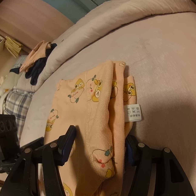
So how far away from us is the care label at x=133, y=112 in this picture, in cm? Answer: 8.4 cm.
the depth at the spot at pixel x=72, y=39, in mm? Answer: 256 mm.
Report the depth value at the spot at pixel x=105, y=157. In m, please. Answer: 0.063 m.
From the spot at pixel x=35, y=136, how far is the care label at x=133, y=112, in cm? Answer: 30.9 cm.
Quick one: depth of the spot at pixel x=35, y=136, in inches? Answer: 9.2 in.
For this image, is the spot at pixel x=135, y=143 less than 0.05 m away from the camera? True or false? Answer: False.
